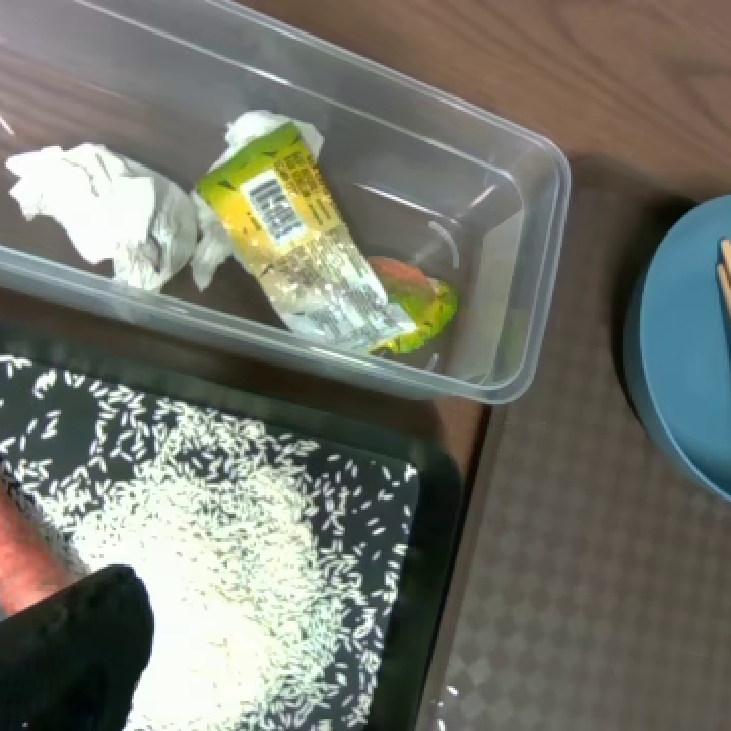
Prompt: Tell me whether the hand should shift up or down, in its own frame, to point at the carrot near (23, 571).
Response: down

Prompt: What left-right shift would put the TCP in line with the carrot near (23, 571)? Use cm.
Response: left 18.2 centimeters

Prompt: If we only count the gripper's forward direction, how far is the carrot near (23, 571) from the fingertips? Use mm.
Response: about 140 millimeters

